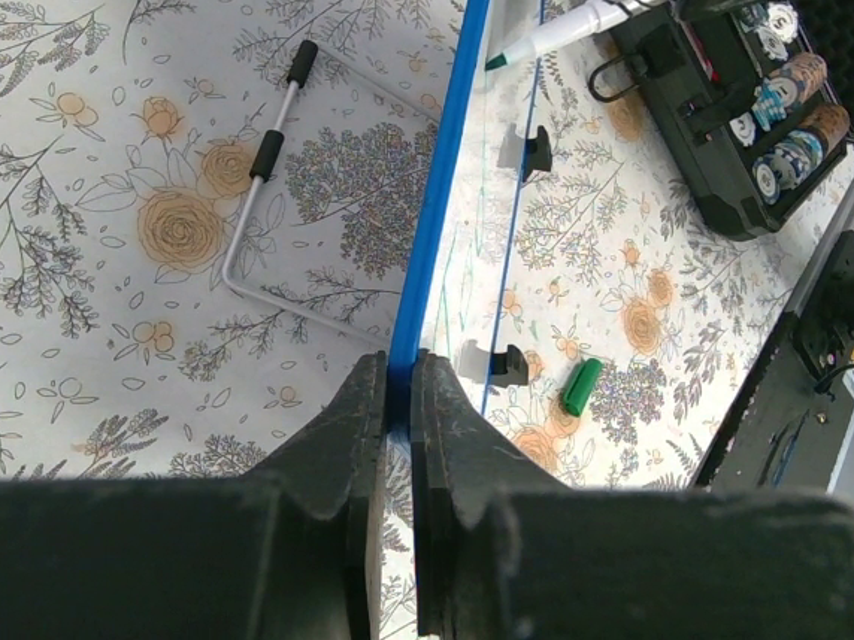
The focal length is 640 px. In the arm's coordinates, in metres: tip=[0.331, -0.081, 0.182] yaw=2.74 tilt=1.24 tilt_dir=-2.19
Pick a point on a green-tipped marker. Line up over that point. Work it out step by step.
Green-tipped marker: at (587, 372)
Going straight down, the gripper lands at: (213, 427)
Gap right in the image ≈ 0.236 m
Gap up in the image ≈ 0.047 m
Image right, in the arm's axes = (cos(yaw), sin(yaw)) = (cos(2.74), sin(2.74)) = (-0.920, 0.391)
Image up, in the arm's axes = (-sin(yaw), cos(yaw)) = (-0.391, -0.920)
Move = gap right × image right + gap up × image up = 0.236 × (-0.920, 0.391) + 0.047 × (-0.391, -0.920) = (-0.235, 0.049) m
Target = tip + move = (0.331, -0.081) + (-0.235, 0.049) = (0.096, -0.032) m
Distance to move = √((-0.235)² + 0.049²) = 0.240 m
Lined up to begin with (within 0.02 m)? 0.240 ≥ 0.02, so no
